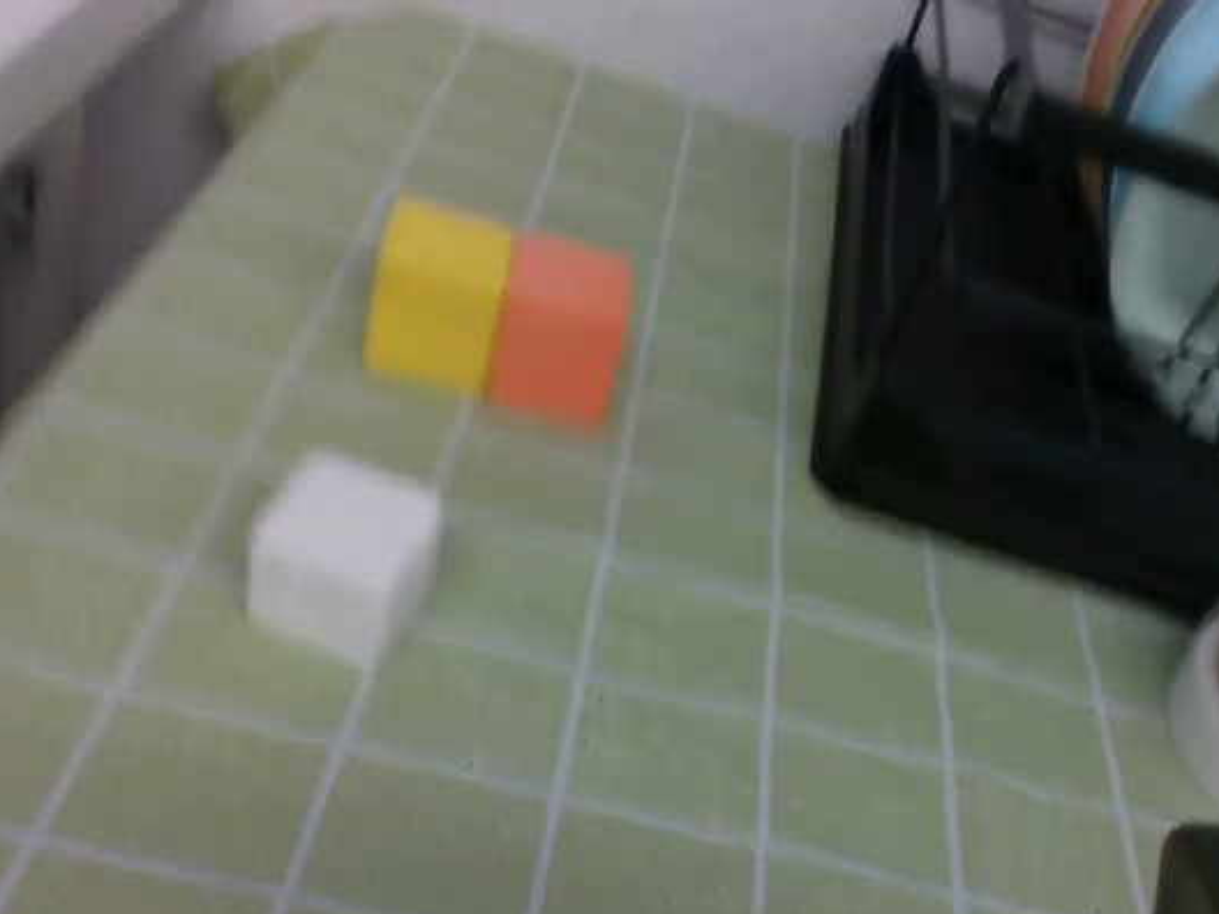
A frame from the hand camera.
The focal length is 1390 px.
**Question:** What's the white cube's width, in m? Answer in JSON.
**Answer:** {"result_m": 0.044}

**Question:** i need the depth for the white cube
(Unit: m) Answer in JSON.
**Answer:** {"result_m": 0.324}

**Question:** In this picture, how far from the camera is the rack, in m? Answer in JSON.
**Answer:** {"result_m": 0.435}

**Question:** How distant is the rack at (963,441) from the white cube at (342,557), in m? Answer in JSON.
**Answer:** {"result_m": 0.201}

